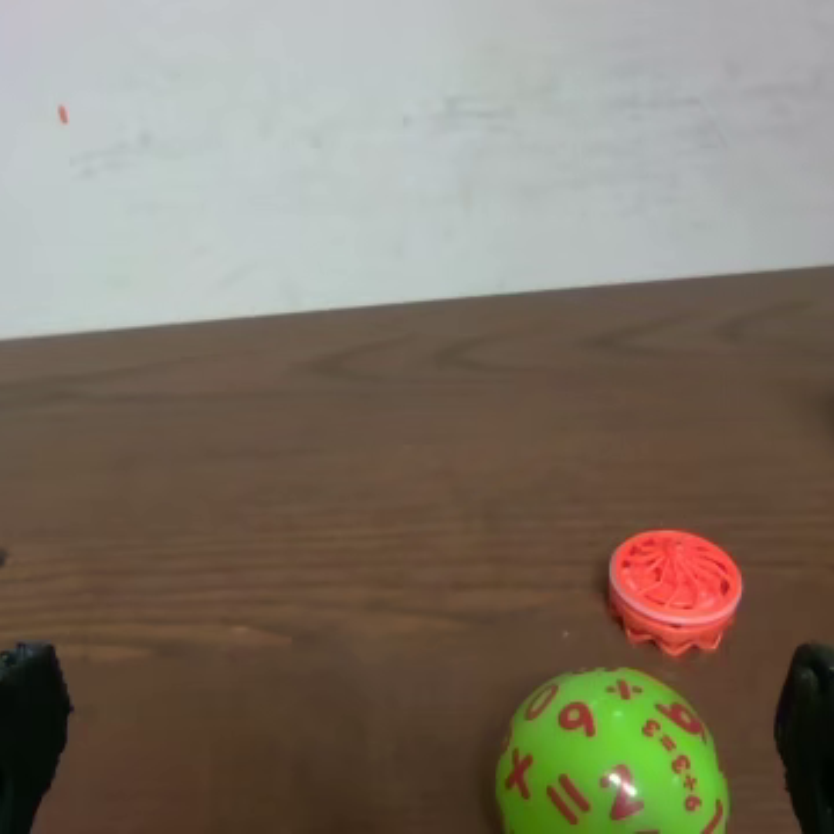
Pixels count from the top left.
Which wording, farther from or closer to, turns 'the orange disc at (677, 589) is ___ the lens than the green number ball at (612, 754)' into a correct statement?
Farther from

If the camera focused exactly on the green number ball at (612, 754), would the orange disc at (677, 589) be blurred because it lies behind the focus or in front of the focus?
Behind the focus

